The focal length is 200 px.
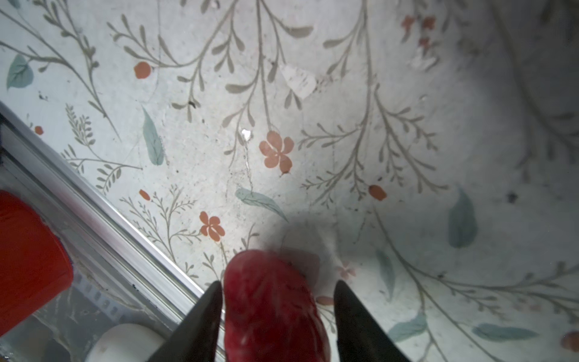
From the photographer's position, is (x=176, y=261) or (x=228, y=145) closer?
(x=228, y=145)

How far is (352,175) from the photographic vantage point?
0.297 ft

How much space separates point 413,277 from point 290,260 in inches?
2.45

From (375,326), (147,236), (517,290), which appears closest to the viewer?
(375,326)

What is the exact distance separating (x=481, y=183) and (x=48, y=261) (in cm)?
29.3

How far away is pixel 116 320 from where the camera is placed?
0.20 meters

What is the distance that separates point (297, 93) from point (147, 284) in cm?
18.3

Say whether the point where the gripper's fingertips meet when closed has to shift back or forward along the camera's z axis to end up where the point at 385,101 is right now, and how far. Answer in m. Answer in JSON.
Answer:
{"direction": "back", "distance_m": 0.017}

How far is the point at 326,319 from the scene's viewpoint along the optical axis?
12.5 cm

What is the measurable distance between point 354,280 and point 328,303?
0.02 metres

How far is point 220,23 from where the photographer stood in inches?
3.33

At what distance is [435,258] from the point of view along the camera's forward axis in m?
0.09

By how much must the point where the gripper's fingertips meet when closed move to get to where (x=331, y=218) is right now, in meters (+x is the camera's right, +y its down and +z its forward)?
(0.027, -0.031, 0.006)

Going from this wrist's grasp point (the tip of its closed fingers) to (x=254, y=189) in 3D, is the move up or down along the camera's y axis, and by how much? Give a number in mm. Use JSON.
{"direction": "up", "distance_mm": 44}

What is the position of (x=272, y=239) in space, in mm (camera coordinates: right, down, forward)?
(-4, 34, 115)

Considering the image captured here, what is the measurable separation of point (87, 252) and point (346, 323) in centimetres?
21.1

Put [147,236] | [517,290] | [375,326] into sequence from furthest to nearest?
[147,236] > [517,290] > [375,326]

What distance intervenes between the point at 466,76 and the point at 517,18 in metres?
0.02

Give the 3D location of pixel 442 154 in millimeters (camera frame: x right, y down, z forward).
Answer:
(63, -8, 79)

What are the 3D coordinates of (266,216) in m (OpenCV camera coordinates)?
(-0.007, 0.020, 0.111)

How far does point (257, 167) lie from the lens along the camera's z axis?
0.10 m

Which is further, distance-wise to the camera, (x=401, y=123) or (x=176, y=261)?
(x=176, y=261)

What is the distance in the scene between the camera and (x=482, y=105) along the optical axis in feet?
0.23

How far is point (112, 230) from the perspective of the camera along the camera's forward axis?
15.5 cm

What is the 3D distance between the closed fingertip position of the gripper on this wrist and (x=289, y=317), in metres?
0.01

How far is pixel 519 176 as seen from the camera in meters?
0.07
